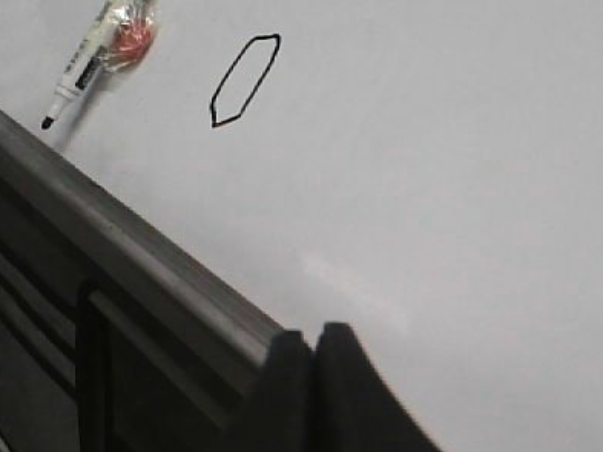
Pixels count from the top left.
[request] distance from camera to the surface at 19,134?
[reply] 484 millimeters
[request] The surface at 229,366 is how far from the camera?
[reply] 342 millimeters
[request] How far do you reckon the surface at 232,115 is from the surface at 255,273?
[reply] 90 millimeters
[request] Tell me the depth offset from the surface at 494,256 to the surface at 292,261.
[reply] 52 millimeters
[request] How far off is the surface at 232,115 from whoever took this picture?
[reply] 384 millimeters
[request] How far from the camera would you say the surface at 255,273 is?
[reply] 343 millimeters
[request] Distance from camera to the surface at 477,440: does it exceed 200 millimeters? Reply YES or NO.
[reply] YES
